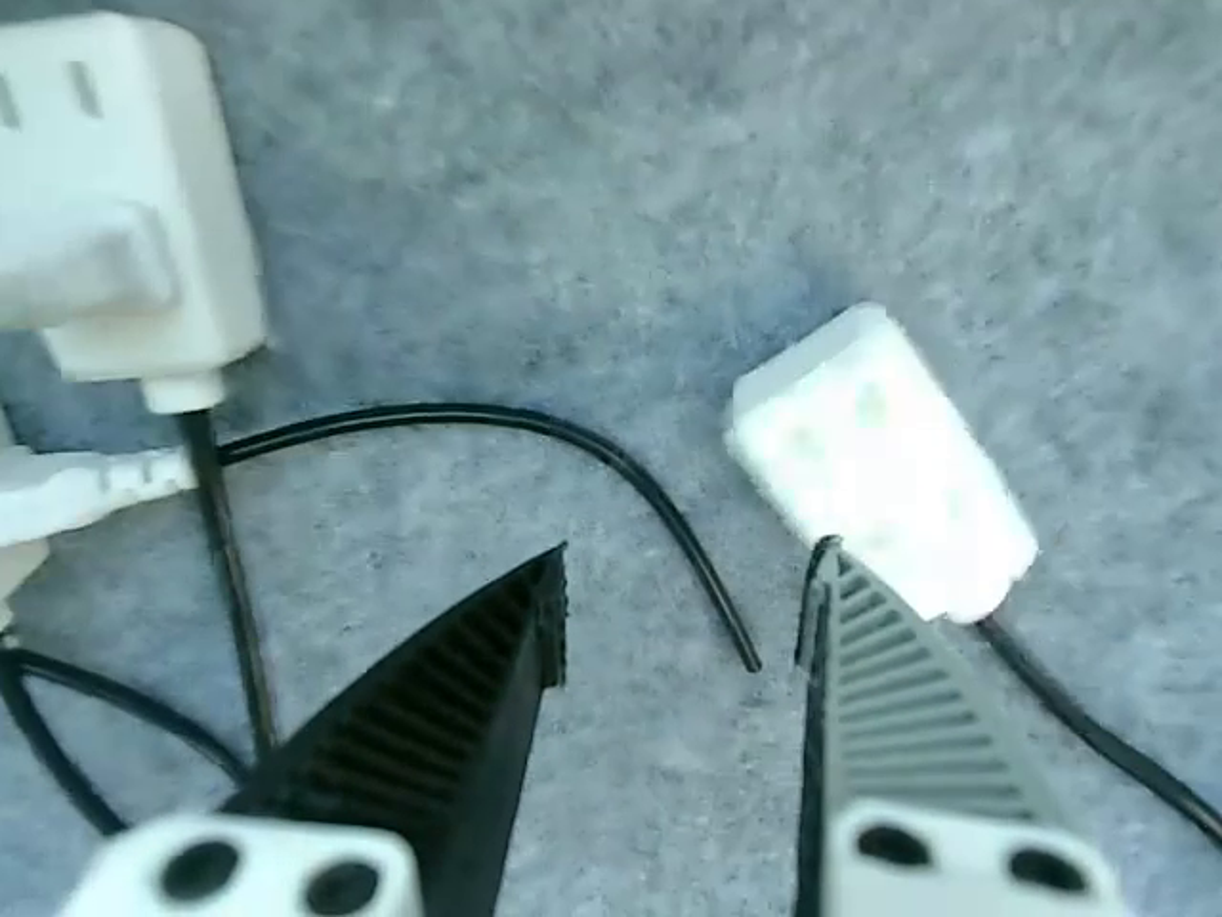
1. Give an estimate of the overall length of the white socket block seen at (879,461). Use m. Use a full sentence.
The real-world length of the white socket block seen at (879,461) comes to approximately 0.06 metres.
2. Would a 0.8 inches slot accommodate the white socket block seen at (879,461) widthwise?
No.
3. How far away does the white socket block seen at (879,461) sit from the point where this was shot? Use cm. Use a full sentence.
Along the camera's viewing axis, the white socket block seen at (879,461) is 13 centimetres out.
